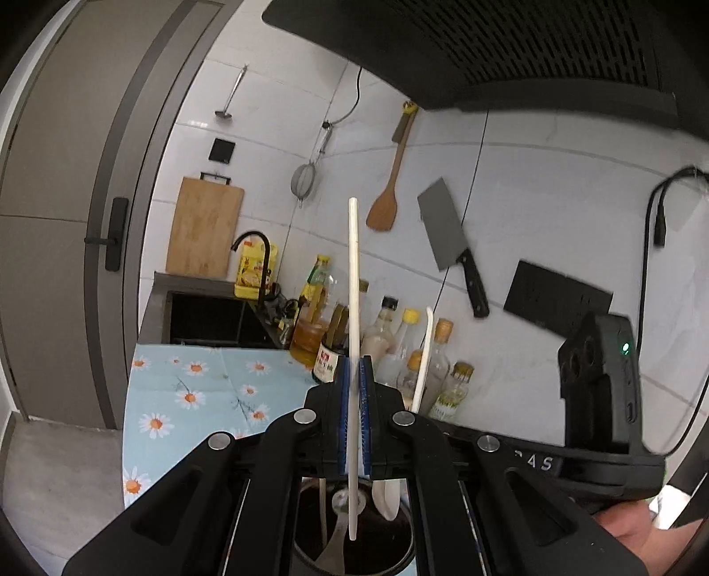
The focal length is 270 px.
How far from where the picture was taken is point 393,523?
0.170 metres

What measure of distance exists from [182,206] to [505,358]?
1.068m

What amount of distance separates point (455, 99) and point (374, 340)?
55.4 centimetres

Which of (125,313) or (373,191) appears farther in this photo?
(125,313)

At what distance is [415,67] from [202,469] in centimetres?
61.8

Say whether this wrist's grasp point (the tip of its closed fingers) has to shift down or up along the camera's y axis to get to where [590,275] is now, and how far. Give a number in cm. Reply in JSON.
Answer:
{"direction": "up", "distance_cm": 6.5}

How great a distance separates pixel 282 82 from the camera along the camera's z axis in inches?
32.99

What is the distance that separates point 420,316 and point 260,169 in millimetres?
848

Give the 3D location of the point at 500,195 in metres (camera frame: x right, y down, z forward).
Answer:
(0.258, -0.181, 0.420)

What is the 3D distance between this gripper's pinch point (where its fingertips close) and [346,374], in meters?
0.025

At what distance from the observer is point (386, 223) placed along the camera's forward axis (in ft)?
2.097

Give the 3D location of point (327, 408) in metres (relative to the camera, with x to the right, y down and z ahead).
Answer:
(-0.010, 0.038, 0.087)

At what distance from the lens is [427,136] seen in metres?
0.562

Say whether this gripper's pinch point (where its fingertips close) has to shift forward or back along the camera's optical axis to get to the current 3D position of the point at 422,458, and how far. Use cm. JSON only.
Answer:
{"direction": "back", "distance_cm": 6.8}

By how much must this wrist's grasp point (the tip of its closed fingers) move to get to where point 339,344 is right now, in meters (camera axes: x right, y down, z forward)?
(-0.038, 0.073, 0.472)

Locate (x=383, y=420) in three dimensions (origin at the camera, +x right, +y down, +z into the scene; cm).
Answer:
(0.9, 4.0, 8.2)

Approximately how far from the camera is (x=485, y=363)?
1.383 ft

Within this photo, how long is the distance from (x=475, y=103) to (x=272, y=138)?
800 millimetres

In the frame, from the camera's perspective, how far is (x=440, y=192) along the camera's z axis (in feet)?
1.675

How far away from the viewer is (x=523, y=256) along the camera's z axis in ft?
1.258

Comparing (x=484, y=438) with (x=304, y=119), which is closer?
(x=484, y=438)

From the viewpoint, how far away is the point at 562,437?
28.8cm

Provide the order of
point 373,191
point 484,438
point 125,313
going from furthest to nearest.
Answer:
1. point 125,313
2. point 373,191
3. point 484,438

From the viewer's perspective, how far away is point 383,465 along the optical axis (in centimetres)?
6.7

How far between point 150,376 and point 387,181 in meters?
0.712

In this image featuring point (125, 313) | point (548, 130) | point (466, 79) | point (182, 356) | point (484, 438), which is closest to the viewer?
point (484, 438)

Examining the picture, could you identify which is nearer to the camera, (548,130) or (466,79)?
(548,130)
